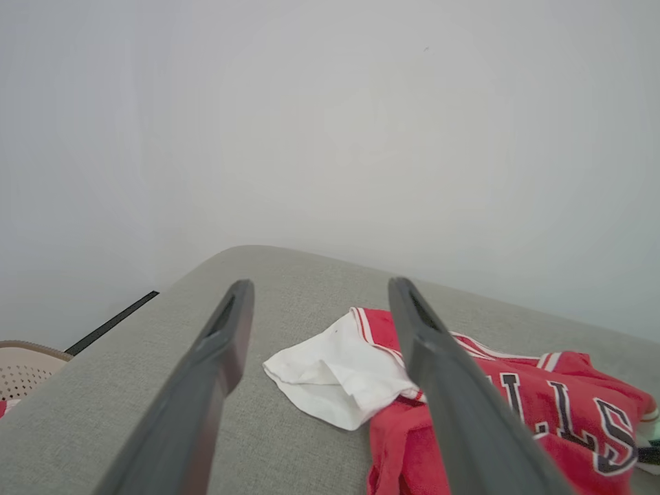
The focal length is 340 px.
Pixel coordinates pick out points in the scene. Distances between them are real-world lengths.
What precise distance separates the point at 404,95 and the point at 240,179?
344mm

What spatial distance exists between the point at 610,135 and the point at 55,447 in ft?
2.454

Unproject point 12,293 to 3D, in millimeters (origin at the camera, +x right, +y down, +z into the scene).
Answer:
(-550, 80, 550)

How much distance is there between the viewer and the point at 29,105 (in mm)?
494

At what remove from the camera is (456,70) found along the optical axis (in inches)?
20.08

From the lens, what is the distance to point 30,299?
0.587 m

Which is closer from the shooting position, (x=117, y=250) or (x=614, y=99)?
(x=614, y=99)

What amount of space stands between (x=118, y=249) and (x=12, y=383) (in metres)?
0.306

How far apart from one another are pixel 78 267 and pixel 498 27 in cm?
85.7

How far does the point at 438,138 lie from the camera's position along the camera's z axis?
55.5cm

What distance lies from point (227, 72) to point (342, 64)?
0.205 metres

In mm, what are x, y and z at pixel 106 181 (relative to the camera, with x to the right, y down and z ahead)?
(-454, -135, 658)

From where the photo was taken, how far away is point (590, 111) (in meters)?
0.486

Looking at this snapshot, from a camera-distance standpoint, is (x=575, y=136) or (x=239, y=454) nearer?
(x=239, y=454)

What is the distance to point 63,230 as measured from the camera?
2.003ft

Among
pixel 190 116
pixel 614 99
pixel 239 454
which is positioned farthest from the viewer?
pixel 190 116

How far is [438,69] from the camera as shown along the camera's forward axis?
1.689ft

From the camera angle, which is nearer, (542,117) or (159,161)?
(542,117)

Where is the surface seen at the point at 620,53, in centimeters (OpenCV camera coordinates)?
(41.0, -27.4, 45.1)

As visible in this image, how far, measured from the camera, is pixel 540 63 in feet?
1.583

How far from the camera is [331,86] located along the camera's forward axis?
55.4cm

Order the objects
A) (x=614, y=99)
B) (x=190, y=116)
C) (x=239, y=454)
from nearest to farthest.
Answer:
(x=239, y=454) → (x=614, y=99) → (x=190, y=116)

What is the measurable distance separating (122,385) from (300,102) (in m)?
0.488
